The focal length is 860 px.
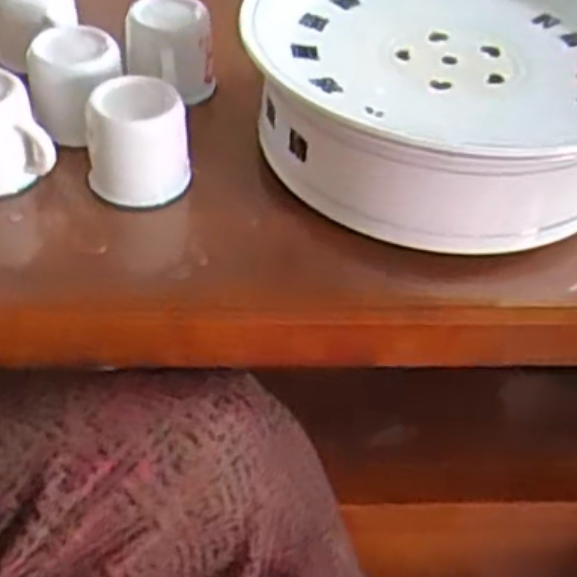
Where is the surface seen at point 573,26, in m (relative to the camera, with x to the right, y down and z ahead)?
(0.165, -0.152, 0.500)

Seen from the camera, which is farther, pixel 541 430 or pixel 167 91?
pixel 541 430

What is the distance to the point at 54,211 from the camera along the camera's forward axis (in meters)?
0.467

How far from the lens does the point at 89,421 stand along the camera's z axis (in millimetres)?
400

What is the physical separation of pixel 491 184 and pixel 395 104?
77 millimetres

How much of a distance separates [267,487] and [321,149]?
0.563 feet

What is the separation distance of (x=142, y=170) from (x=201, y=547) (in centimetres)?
19.5

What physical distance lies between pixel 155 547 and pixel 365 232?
7.41 inches

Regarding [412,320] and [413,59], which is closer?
[412,320]

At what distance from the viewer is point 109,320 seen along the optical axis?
415 mm

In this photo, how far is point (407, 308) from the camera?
0.420m

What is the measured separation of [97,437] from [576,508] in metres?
0.353

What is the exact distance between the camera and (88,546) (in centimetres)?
39.4

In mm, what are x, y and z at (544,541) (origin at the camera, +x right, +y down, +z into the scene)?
(184, 182, 618)

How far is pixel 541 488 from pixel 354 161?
29.6 cm

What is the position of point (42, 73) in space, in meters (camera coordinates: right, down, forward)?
(-0.135, -0.118, 0.474)

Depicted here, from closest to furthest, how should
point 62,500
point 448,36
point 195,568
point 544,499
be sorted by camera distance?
point 62,500
point 195,568
point 448,36
point 544,499

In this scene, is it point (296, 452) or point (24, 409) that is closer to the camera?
point (24, 409)

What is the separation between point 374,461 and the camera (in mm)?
599

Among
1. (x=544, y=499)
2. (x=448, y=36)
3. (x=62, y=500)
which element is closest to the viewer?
(x=62, y=500)

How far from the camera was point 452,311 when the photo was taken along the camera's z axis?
425 millimetres

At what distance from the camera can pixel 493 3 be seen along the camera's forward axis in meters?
0.522

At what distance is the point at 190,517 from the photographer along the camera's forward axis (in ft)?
1.335
